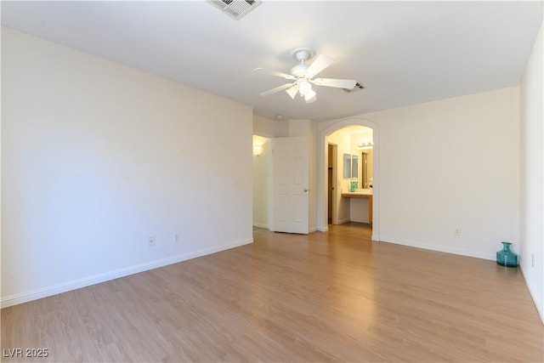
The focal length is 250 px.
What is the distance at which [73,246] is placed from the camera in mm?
2654

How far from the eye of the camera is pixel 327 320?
2.11 metres

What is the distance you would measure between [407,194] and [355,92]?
2.14m

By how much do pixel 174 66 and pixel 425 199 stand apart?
442 cm

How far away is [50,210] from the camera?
251cm

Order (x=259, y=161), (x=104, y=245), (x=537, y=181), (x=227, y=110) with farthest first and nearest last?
1. (x=259, y=161)
2. (x=227, y=110)
3. (x=104, y=245)
4. (x=537, y=181)

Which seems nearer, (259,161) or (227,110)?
(227,110)

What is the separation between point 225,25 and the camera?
86.1 inches

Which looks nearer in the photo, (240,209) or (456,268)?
(456,268)

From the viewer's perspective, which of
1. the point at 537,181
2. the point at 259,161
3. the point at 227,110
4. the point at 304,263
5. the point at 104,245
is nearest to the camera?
the point at 537,181

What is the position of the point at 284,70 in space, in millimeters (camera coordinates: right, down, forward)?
(149, -1334, 3002)

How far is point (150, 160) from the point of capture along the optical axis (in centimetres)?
328

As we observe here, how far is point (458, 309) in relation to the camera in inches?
89.1

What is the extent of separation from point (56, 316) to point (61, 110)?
6.53ft

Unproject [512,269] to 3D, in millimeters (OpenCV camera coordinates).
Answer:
(3175, 1158, 3289)

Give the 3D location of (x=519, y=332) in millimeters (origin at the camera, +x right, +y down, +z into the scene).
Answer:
(1924, 1175, 1932)

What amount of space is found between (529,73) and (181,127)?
4278mm

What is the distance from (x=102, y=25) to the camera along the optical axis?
2.24 meters

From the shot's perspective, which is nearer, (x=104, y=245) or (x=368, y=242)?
(x=104, y=245)

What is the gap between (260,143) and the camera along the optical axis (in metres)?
6.05

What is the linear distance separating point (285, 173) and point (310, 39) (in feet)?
11.2

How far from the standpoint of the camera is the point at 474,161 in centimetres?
387

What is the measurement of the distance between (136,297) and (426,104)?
16.6 feet
